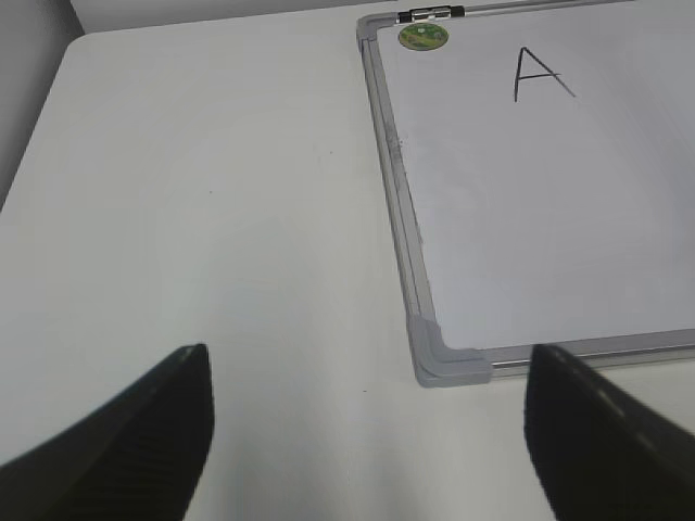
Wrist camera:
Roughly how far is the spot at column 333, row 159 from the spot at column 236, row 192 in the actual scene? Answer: 3.7 inches
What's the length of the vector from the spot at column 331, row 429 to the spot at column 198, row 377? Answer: 9.8 inches
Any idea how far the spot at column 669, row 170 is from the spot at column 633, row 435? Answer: 17.3 inches
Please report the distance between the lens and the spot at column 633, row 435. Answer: 3.2 inches
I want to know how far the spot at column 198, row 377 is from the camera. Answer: 4.3 inches
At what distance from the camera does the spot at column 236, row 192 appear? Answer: 18.7 inches
